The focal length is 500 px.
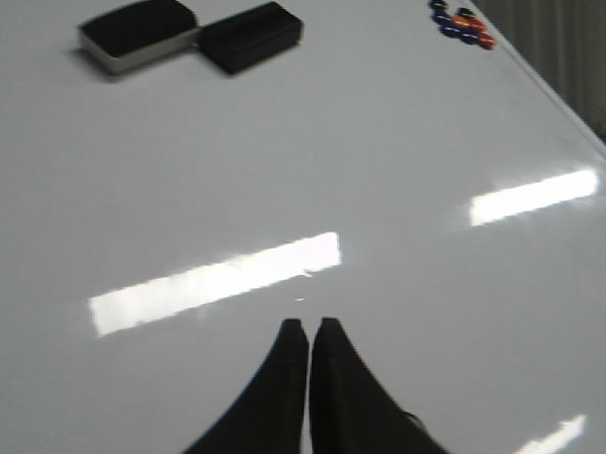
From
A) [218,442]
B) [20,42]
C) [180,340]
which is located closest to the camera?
[218,442]

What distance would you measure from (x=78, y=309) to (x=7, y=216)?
8.8cm

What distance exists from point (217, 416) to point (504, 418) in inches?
8.38

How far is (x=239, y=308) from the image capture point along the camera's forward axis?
14.41 inches

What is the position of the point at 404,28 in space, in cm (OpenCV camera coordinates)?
(13.8, -27.1, 67.6)

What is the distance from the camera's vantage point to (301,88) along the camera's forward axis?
538 mm

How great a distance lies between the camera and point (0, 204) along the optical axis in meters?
0.358

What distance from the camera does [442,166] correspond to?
527 mm

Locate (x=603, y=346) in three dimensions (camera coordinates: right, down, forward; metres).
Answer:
(0.266, 0.106, 0.446)

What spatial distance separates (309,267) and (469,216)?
0.618 ft

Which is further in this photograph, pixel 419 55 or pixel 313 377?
pixel 419 55

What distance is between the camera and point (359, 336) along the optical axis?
0.382m

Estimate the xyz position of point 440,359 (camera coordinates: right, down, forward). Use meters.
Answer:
(0.107, 0.103, 0.391)

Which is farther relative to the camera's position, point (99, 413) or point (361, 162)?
point (361, 162)

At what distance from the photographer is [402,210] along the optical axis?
472mm

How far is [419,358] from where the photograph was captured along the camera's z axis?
38.6 centimetres

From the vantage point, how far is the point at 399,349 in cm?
38.5

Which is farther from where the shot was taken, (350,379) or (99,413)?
(99,413)

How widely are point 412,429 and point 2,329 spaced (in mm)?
314

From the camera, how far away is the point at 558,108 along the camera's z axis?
663 millimetres

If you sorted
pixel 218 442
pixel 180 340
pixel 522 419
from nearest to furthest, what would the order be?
pixel 218 442 < pixel 180 340 < pixel 522 419

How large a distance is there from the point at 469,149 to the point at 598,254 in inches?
6.66

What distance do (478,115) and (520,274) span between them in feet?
0.730
